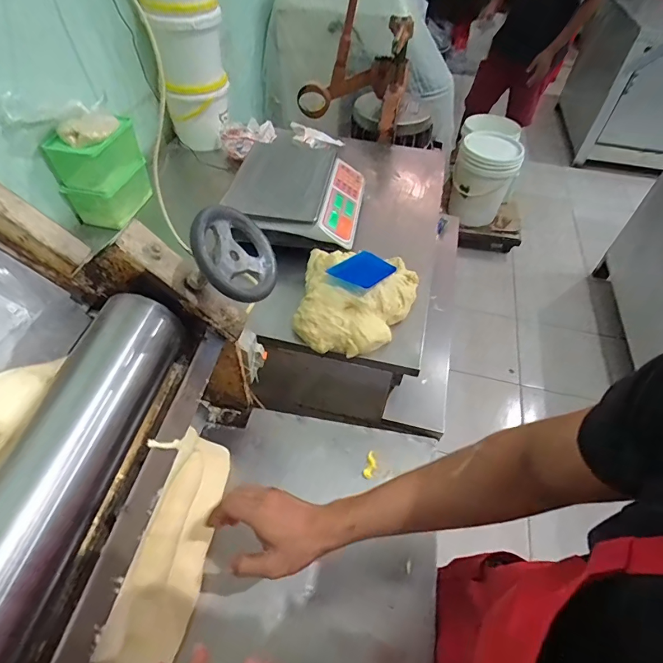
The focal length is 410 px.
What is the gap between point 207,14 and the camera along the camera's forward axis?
3.555ft

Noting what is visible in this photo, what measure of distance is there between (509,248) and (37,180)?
7.034 feet

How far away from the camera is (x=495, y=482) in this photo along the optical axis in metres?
0.434

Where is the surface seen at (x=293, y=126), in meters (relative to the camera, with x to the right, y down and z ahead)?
(-0.116, -0.631, 1.252)

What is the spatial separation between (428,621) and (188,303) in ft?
2.138

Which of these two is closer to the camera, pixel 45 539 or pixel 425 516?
pixel 45 539

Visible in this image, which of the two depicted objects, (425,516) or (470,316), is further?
(470,316)

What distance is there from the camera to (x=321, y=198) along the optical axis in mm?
992

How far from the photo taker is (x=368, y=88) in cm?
148.9

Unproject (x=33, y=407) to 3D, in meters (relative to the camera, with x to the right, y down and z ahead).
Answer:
(-0.334, 0.086, 0.456)

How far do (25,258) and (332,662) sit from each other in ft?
2.526

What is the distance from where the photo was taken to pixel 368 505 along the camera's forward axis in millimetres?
478

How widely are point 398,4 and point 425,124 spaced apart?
61.4 centimetres

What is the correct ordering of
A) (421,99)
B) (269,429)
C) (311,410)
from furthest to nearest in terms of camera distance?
1. (421,99)
2. (311,410)
3. (269,429)

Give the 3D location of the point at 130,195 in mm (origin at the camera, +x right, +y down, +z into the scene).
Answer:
(-511, -347, 1037)

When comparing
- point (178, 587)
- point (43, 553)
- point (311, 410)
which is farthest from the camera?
point (311, 410)

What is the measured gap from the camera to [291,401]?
100.7 cm

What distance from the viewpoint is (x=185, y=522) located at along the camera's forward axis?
0.586m

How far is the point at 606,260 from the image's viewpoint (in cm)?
215.3

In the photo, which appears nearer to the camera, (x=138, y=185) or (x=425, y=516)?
(x=425, y=516)

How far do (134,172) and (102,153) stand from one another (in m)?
0.105

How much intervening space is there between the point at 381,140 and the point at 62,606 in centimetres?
135.4

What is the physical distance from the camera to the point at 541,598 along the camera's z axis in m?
0.290
